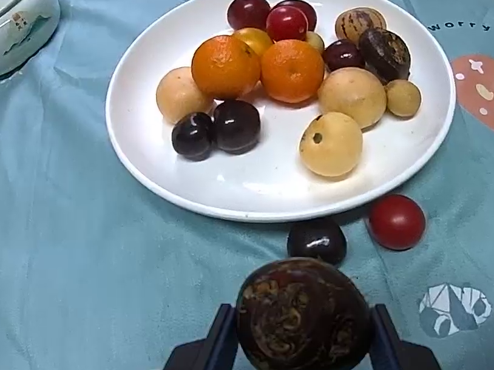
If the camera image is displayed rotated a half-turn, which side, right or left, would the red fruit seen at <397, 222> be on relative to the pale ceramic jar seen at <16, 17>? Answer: Left.
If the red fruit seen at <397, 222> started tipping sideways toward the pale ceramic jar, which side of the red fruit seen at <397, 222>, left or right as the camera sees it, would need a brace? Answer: Left.
